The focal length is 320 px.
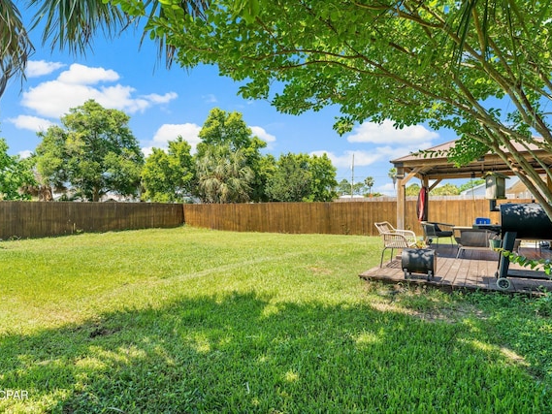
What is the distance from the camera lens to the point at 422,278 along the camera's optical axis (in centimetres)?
426

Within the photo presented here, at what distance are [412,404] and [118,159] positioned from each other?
23.5 m

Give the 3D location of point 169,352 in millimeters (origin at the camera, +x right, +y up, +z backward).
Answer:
(-838, -1141, -2475)

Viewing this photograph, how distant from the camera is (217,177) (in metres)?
19.3

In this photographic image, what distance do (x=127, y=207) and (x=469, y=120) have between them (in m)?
14.8

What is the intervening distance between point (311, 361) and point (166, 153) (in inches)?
825

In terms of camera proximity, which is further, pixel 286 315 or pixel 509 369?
pixel 286 315

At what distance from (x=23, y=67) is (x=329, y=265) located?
5265 millimetres

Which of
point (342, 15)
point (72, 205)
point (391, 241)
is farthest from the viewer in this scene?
point (72, 205)

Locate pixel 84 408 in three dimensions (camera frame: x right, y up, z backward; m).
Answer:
(-1.09, -1.15, -1.78)

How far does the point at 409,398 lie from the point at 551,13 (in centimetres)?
300

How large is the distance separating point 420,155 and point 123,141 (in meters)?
22.1

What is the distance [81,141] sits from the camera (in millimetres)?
20705

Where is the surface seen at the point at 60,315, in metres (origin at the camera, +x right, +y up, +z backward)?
(-2.33, -1.18, -3.39)

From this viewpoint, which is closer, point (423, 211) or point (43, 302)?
point (43, 302)

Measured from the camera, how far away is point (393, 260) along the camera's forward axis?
19.6 ft

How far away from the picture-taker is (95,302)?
3.82 meters

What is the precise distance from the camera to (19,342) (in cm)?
268

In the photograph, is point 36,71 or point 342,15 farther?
point 36,71

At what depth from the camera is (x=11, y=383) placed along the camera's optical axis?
2.05 meters

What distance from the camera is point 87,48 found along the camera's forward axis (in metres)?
2.89

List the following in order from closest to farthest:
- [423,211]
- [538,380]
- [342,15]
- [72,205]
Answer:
[342,15] → [538,380] → [423,211] → [72,205]

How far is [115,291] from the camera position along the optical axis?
14.4ft
